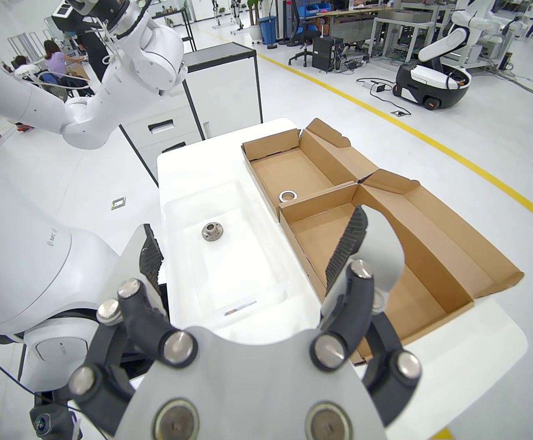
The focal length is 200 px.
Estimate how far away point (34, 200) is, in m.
1.938
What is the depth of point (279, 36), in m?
4.473
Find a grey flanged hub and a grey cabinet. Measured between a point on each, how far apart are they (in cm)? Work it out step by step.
Grey flanged hub: pixel (212, 231), depth ≈ 50.7 cm
Grey cabinet: pixel (217, 83), depth ≈ 98.1 cm
Offset in the image plane ≈ 68.7 cm
Depth offset = 98.1 - 50.7 = 47.4 cm
Distance = √(offset in the image plane² + depth offset²) = √(68.7² + 47.4²) = 83.5 cm
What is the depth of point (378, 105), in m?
2.230
